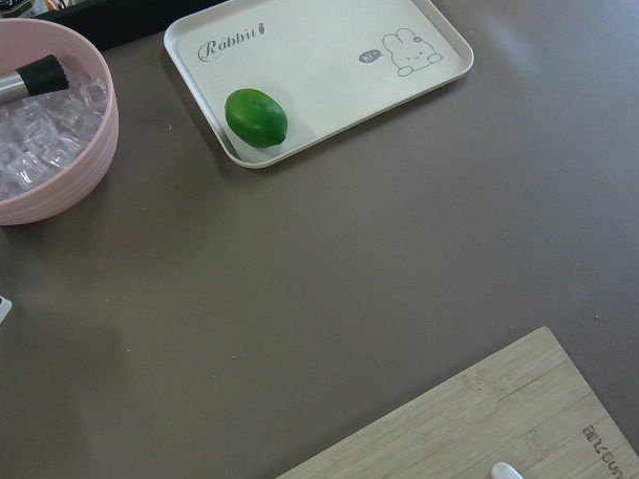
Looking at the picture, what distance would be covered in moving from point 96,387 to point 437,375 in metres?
0.284

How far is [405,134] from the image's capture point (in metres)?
0.513

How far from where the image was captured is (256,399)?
0.401m

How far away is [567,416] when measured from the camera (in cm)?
38.7

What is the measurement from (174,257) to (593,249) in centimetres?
39.6

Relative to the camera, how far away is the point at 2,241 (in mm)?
452

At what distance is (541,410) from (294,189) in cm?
29.2

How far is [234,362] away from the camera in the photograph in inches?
16.27

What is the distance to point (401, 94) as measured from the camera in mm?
530

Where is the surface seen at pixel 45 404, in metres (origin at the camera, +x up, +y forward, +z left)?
(-0.134, 0.396, 0.222)

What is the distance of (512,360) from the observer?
405mm

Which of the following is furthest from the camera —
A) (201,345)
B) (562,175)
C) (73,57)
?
(562,175)

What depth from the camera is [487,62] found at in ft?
1.827

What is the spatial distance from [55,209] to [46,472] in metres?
0.209

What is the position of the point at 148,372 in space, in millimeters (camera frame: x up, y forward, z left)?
(-111, 408, 143)

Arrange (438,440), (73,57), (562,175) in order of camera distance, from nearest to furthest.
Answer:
1. (438,440)
2. (73,57)
3. (562,175)

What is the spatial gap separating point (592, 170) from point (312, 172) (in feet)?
0.949

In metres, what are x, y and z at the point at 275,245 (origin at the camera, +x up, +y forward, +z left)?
(-0.006, 0.458, 0.041)

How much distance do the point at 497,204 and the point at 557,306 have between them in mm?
111

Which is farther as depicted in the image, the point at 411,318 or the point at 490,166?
the point at 490,166

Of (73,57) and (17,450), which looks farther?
(73,57)

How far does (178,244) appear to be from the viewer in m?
0.455

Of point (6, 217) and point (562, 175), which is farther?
point (562, 175)
